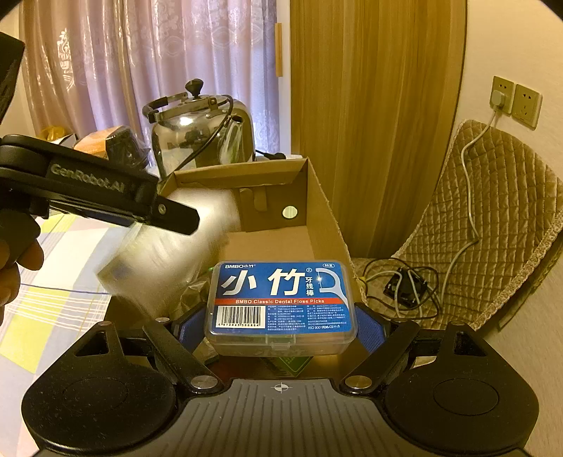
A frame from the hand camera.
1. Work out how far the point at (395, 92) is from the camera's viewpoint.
0.572 m
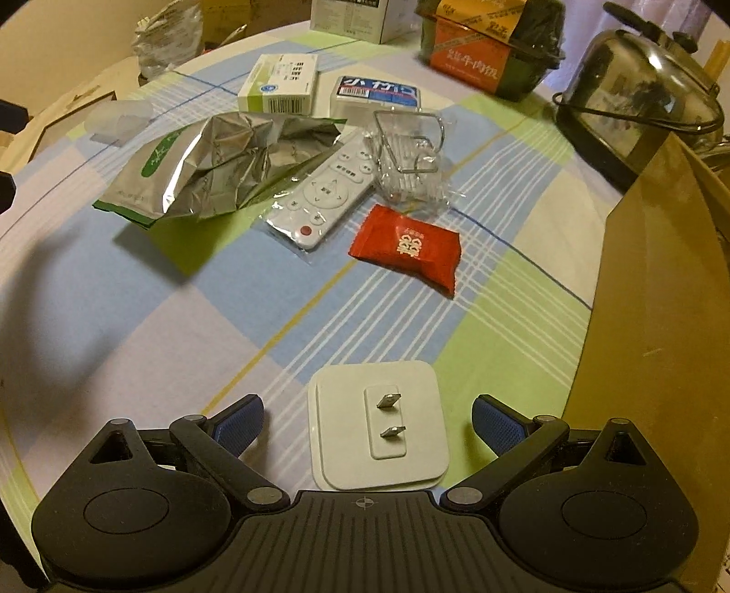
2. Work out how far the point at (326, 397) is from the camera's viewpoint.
0.143 m
